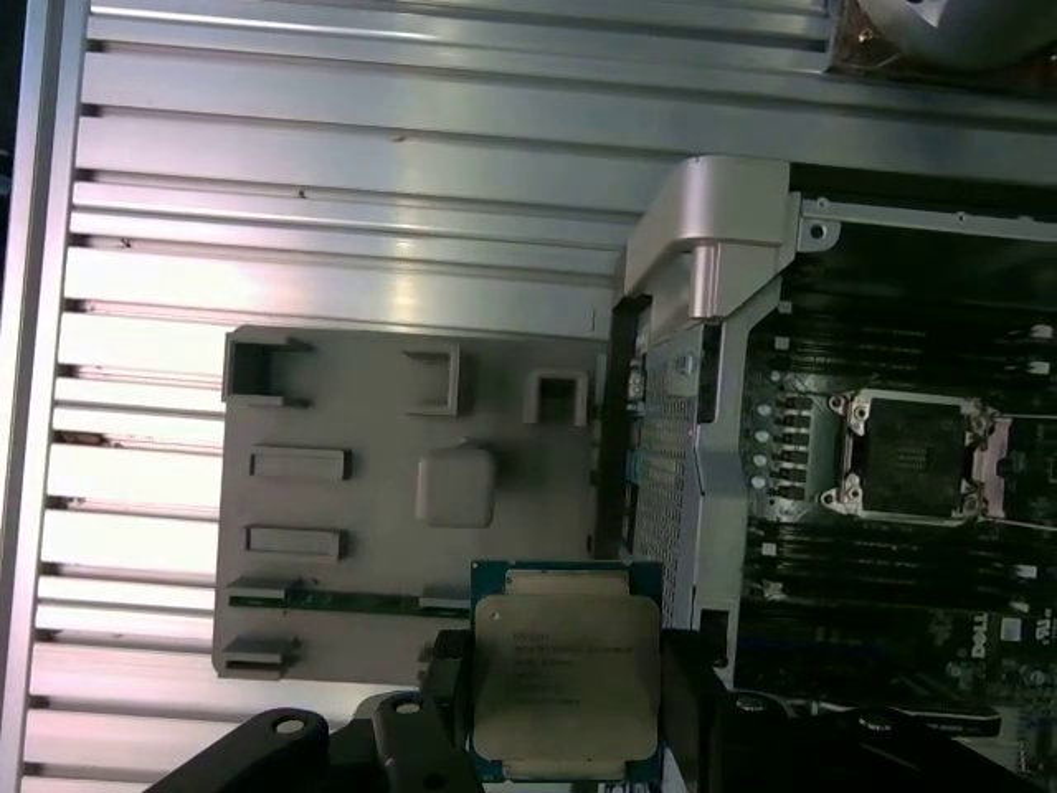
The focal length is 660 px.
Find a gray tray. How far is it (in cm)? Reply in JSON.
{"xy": [365, 544], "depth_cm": 38.4}
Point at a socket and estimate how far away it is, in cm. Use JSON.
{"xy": [909, 451], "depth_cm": 37.8}
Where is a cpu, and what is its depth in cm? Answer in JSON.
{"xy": [568, 681], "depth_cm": 14.9}
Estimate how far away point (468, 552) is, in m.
0.39
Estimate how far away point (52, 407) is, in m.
0.39
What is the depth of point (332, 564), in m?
0.38
